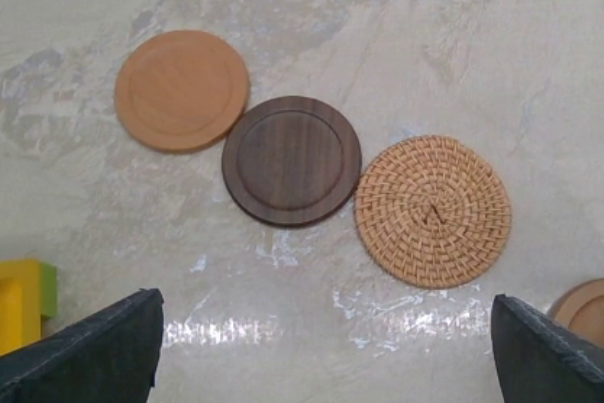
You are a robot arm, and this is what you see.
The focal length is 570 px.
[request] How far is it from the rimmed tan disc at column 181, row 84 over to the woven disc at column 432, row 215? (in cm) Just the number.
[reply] 18.8
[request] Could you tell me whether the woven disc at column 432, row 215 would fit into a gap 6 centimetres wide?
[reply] No
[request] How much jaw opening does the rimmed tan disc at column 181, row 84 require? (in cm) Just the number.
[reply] 8.9
